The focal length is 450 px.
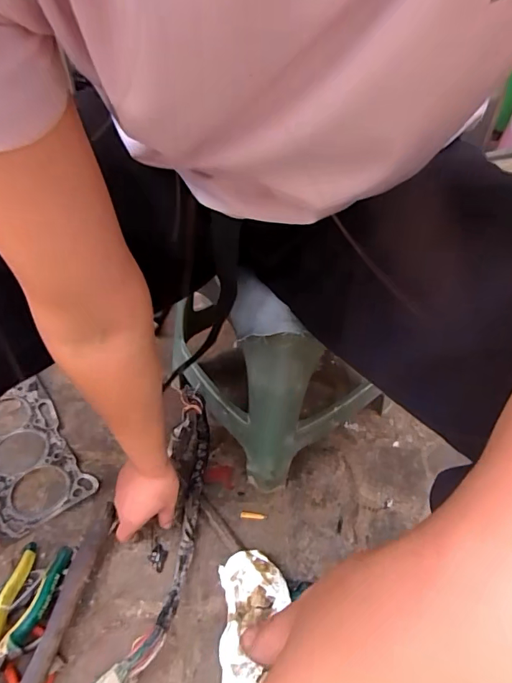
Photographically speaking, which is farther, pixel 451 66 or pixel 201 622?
pixel 201 622

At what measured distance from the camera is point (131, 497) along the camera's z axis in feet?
1.739

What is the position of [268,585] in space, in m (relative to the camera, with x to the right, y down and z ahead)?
(0.016, 0.299, 0.535)

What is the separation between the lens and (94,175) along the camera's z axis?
0.943ft

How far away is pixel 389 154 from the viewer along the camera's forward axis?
0.848 feet

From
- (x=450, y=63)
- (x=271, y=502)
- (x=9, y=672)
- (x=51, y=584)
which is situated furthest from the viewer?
(x=271, y=502)

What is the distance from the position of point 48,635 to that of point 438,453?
1.956 feet

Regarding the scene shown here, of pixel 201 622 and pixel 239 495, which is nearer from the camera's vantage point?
pixel 201 622

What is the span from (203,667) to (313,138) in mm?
553

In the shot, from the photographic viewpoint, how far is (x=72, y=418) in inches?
29.85

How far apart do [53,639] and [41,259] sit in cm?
43.8

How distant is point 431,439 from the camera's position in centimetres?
74.5

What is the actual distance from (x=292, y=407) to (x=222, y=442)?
203 millimetres

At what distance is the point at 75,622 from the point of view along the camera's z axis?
531 millimetres

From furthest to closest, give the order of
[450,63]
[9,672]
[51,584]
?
[51,584] > [9,672] > [450,63]

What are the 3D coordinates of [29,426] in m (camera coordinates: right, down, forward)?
(-0.364, 0.138, 0.741)

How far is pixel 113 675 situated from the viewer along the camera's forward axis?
0.469m

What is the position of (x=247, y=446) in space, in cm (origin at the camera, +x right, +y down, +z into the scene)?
(-1.1, 15.1, 64.0)

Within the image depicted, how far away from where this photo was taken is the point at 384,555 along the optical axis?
126 mm

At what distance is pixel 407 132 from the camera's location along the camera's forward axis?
0.786 ft

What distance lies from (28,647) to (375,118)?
23.76 inches

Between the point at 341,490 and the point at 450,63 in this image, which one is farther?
the point at 341,490

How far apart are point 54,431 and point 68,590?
28.0 cm
